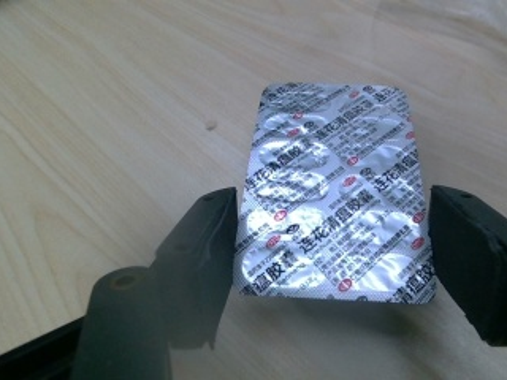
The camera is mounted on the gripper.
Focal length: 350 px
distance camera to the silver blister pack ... 0.088 meters.
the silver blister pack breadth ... 0.048 meters.
